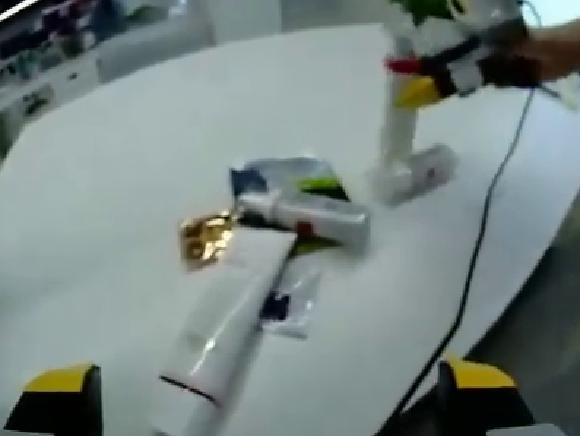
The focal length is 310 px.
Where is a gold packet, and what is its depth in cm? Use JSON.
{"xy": [205, 234], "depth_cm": 30.2}
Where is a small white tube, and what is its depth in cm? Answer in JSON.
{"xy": [195, 381], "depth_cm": 17.5}
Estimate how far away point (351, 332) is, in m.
0.214
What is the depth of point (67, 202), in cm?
39.4
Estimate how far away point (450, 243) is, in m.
0.254
